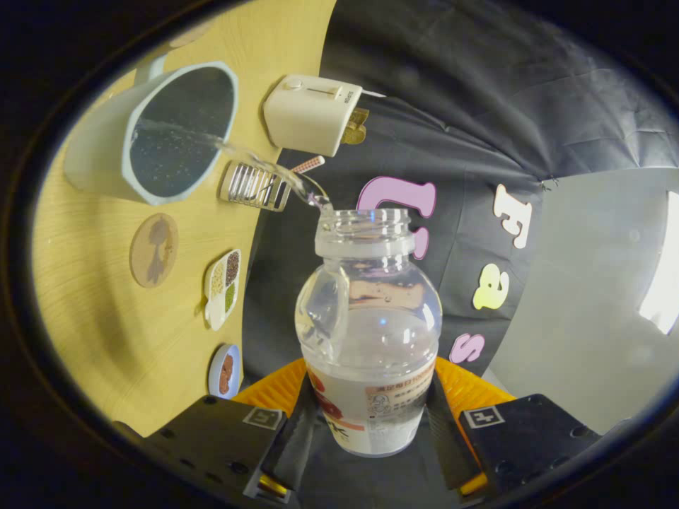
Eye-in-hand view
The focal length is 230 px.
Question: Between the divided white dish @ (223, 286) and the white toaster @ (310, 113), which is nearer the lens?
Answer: the white toaster

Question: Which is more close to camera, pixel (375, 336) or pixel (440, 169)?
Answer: pixel (375, 336)

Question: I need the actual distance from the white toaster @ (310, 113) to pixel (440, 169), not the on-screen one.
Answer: 69.8cm

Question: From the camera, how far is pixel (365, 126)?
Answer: 75.5cm

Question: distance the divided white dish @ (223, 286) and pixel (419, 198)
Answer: 74.4cm

